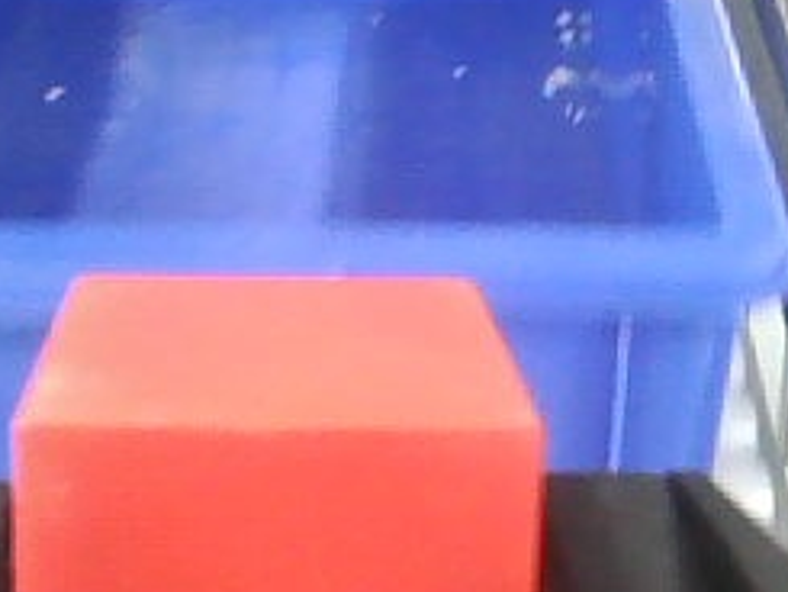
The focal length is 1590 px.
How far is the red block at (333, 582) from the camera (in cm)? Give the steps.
True size ≈ 3.4 cm
Edge pixels: (14, 582), (535, 582)
Size in the image = 535 - 14 = 521 px
Depth = focal length * true size / size in the image = 1590 * 3.4 / 521 = 10.4 cm
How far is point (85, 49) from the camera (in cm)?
88.5
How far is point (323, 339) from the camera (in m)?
0.113
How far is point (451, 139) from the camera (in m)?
0.788
